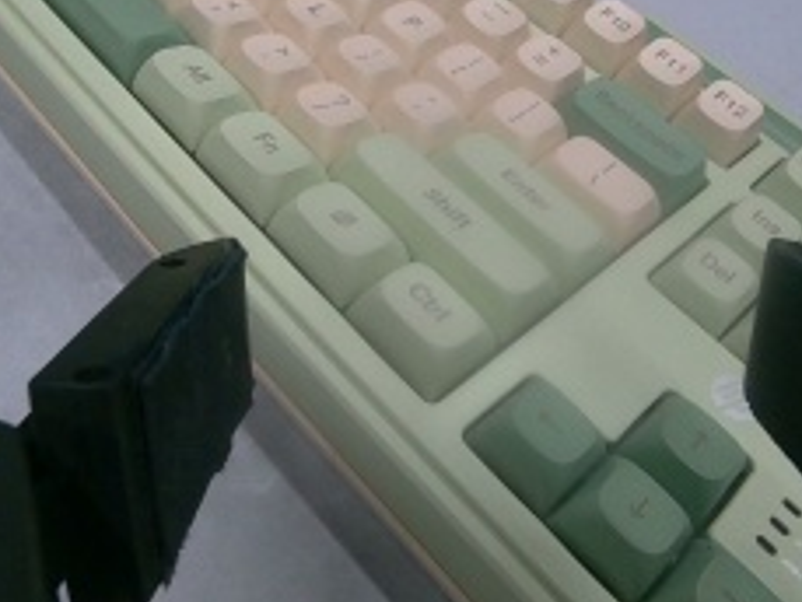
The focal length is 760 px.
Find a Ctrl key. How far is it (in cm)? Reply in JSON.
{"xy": [411, 316], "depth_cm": 13.2}
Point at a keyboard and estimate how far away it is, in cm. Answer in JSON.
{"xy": [351, 89], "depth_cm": 17.1}
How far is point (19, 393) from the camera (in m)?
0.134
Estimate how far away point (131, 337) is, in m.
0.073
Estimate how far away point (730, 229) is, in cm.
16.5
